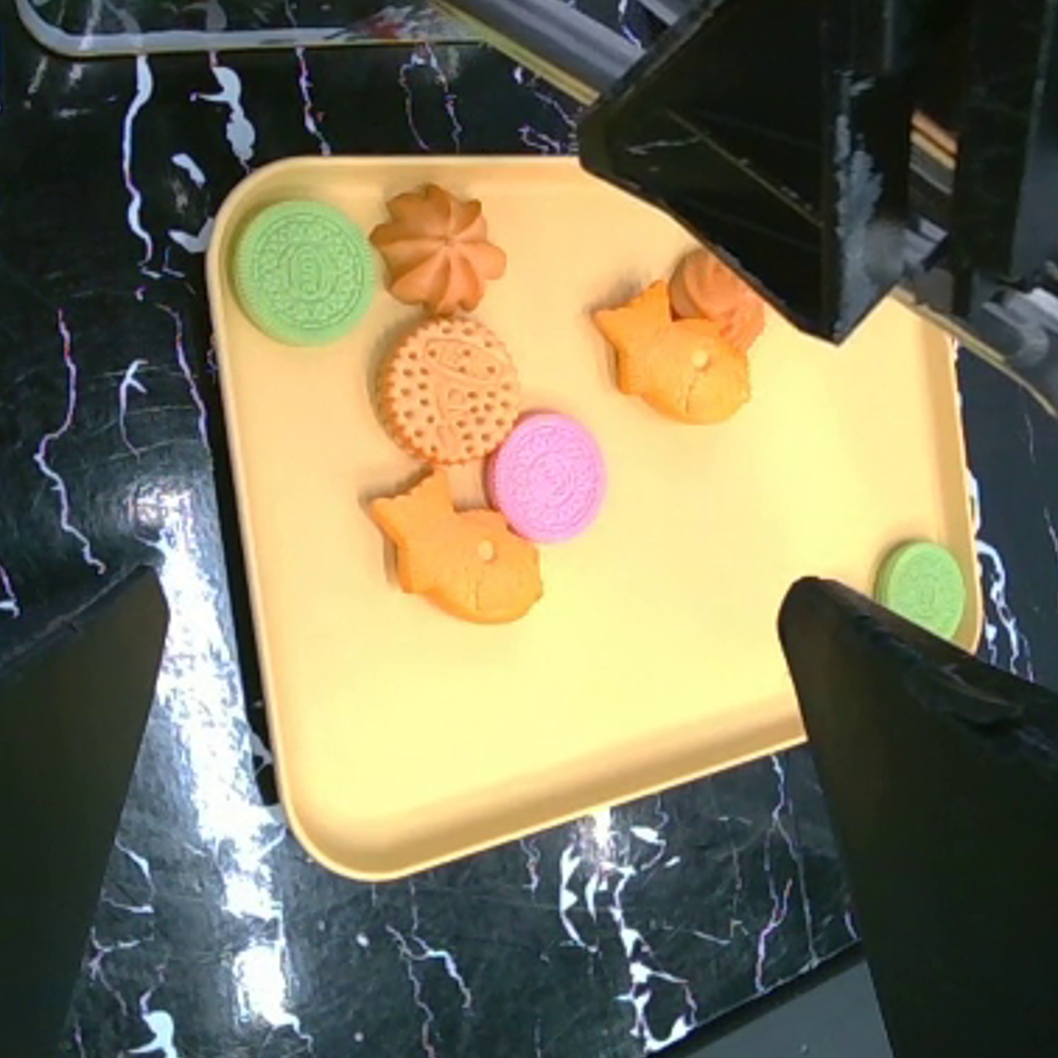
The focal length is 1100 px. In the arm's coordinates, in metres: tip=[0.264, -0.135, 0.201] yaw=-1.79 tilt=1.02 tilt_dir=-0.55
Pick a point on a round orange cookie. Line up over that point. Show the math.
Round orange cookie: at (449, 390)
Going straight down, the gripper lands at: (171, 564)
Error right in the picture ≈ 0.082 m
Error up in the picture ≈ 0.056 m
Picture right, in the arm's axes = (cos(yaw), sin(yaw)) = (cos(-1.79), sin(-1.79)) = (-0.217, -0.976)
Picture up, in the arm's axes = (-sin(yaw), cos(yaw)) = (0.976, -0.217)
Move = error right × picture right + error up × picture up = 0.082 × (-0.217, -0.976) + 0.056 × (0.976, -0.217) = (0.037, -0.092) m
New position = tip + move = (0.264, -0.135) + (0.037, -0.092) = (0.301, -0.227) m
Distance to move = √(0.037² + (-0.092)²) = 0.099 m
Lined up already (within 0.02 m)? 0.099 ≥ 0.02, so no
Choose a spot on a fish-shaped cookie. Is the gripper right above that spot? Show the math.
Fish-shaped cookie: at (463, 561)
Going straight down, the gripper lands at: (171, 564)
Error right in the picture ≈ 0.087 m
Error up in the picture ≈ 0.002 m
Picture right, in the arm's axes = (cos(yaw), sin(yaw)) = (cos(-1.79), sin(-1.79)) = (-0.217, -0.976)
Picture up, in the arm's axes = (-sin(yaw), cos(yaw)) = (0.976, -0.217)
Move = error right × picture right + error up × picture up = 0.087 × (-0.217, -0.976) + 0.002 × (0.976, -0.217) = (-0.017, -0.085) m
New position = tip + move = (0.264, -0.135) + (-0.017, -0.085) = (0.247, -0.220) m
Distance to move = √((-0.017)² + (-0.085)²) = 0.087 m
Lined up (within 0.02 m)? 0.087 ≥ 0.02, so no
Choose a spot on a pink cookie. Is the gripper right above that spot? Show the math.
Pink cookie: at (549, 474)
Going straight down, the gripper lands at: (171, 564)
Error right in the picture ≈ 0.121 m
Error up in the picture ≈ 0.031 m
Picture right, in the arm's axes = (cos(yaw), sin(yaw)) = (cos(-1.79), sin(-1.79)) = (-0.217, -0.976)
Picture up, in the arm's axes = (-sin(yaw), cos(yaw)) = (0.976, -0.217)
Move = error right × picture right + error up × picture up = 0.121 × (-0.217, -0.976) + 0.031 × (0.976, -0.217) = (0.004, -0.125) m
New position = tip + move = (0.264, -0.135) + (0.004, -0.125) = (0.268, -0.260) m
Distance to move = √(0.004² + (-0.125)²) = 0.125 m
Lined up (within 0.02 m)? 0.125 ≥ 0.02, so no
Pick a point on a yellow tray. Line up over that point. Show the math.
Yellow tray: at (438, 740)
Going straight down, the gripper lands at: (171, 564)
Error right in the picture ≈ 0.085 m
Error up in the picture ≈ -0.057 m
Picture right, in the arm's axes = (cos(yaw), sin(yaw)) = (cos(-1.79), sin(-1.79)) = (-0.217, -0.976)
Picture up, in the arm's axes = (-sin(yaw), cos(yaw)) = (0.976, -0.217)
Move = error right × picture right + error up × picture up = 0.085 × (-0.217, -0.976) + (-0.057) × (0.976, -0.217) = (-0.074, -0.071) m
New position = tip + move = (0.264, -0.135) + (-0.074, -0.071) = (0.190, -0.206) m
Distance to move = √((-0.074)² + (-0.071)²) = 0.103 m
Lined up already (within 0.02 m)? 0.103 ≥ 0.02, so no
